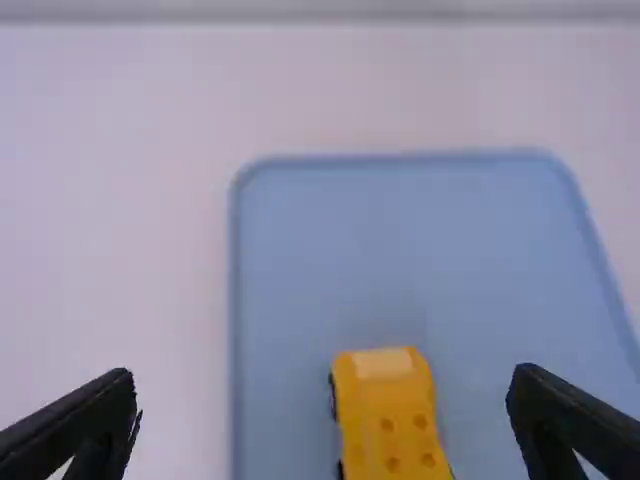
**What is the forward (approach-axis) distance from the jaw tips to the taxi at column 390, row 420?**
Estimated 2.6 inches.

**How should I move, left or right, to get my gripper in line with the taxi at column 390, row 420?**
That's right.

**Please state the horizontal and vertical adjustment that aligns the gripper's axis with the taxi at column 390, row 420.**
It's 1.3 inches right and 3.5 inches down.

